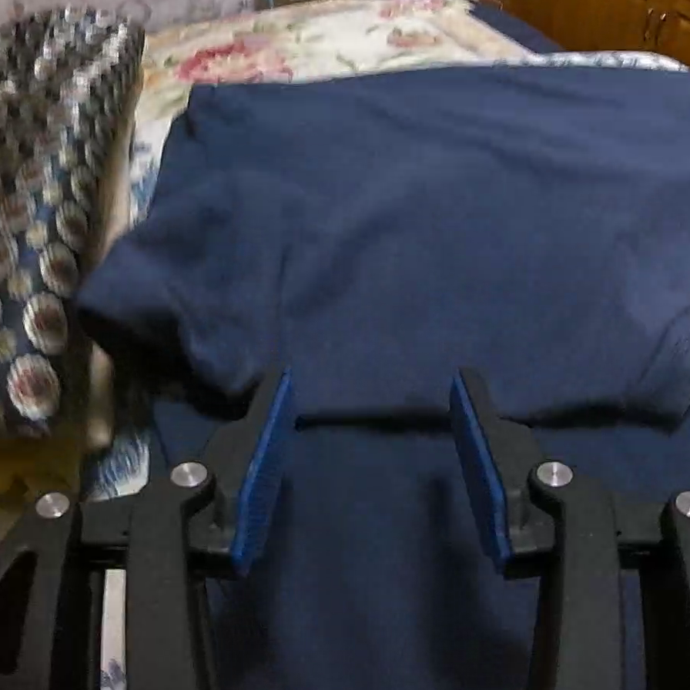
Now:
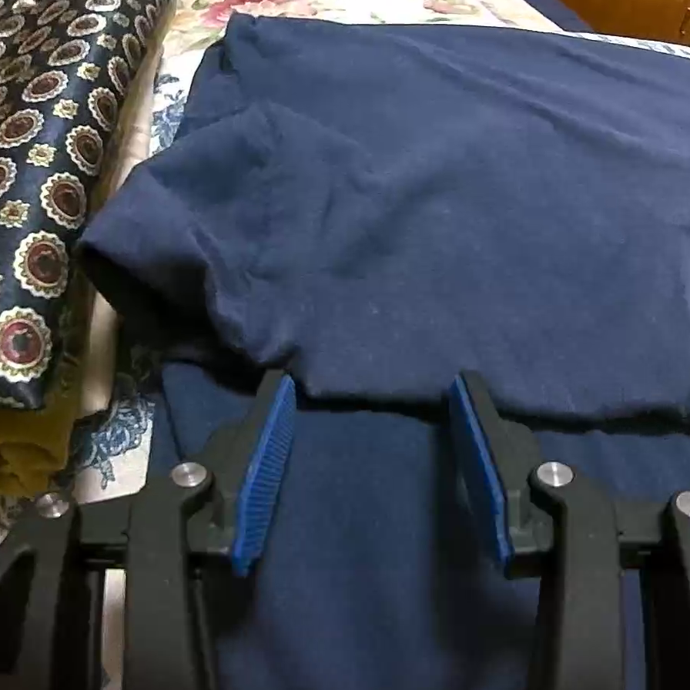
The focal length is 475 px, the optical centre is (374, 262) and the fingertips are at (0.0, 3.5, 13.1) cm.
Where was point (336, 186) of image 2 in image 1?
[293, 237]
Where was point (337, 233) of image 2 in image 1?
[295, 278]
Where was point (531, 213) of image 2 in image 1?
[476, 240]
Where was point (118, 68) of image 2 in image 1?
[93, 151]
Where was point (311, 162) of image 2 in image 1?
[269, 218]
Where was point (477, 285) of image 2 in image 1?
[425, 311]
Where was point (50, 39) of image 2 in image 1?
[32, 127]
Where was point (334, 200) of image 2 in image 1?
[292, 250]
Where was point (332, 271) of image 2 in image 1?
[291, 312]
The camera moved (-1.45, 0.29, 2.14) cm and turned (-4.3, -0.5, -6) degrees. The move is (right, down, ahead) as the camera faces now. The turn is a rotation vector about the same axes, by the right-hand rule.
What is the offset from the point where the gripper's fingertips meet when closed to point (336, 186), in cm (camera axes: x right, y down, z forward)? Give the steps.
Match in image 1: (293, 237)
Lens distortion: small
With the camera's turn undone = (293, 237) rotated by (4.3, 0.5, 6) degrees = (302, 193)
Shift in x = 302 − 336 = -34 px
Pixels from centre = 302 − 374 = -72 px
Depth = (focal length × move right − pixels from centre × move ahead) ÷ shift = (475 × (-1.45) − (-72) × 2.14) ÷ (-34) = (-688.75 − (-154.08)) ÷ (-34) = -534.67 ÷ (-34) = 15.7 cm
Right of the camera = (x − centre x) × depth ÷ focal length = (336 − 374) × 15.7 ÷ 475 = -1.3 cm
Down from the camera = (y − centre y) × depth ÷ focal length = (186 − 262) × 15.7 ÷ 475 = -2.5 cm
From the fingertips = (right, down, depth) − fingertips = (-1.3, -2.5, 15.7) − (0.0, 3.5, 13.1) = (-1.3, -6.0, 2.6) cm
Between the fingers? no
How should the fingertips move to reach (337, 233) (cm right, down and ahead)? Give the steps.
Match in image 1: (295, 278)
Lens distortion: small
With the camera's turn undone = (295, 278) rotated by (4.3, 0.5, 6) degrees = (300, 234)
Shift in x = 300 − 337 = -37 px
Pixels from centre = 300 − 374 = -74 px
Depth = (focal length × move right − pixels from centre × move ahead) ÷ shift = (475 × (-1.45) − (-74) × 2.14) ÷ (-37) = (-688.75 − (-158.36)) ÷ (-37) = -530.39 ÷ (-37) = 14.3 cm
Right of the camera = (x − centre x) × depth ÷ focal length = (337 − 374) × 14.3 ÷ 475 = -1.1 cm
Down from the camera = (y − centre y) × depth ÷ focal length = (233 − 262) × 14.3 ÷ 475 = -0.9 cm
From the fingertips = (right, down, depth) − fingertips = (-1.1, -0.9, 14.3) − (0.0, 3.5, 13.1) = (-1.1, -4.4, 1.2) cm
Between the fingers? no
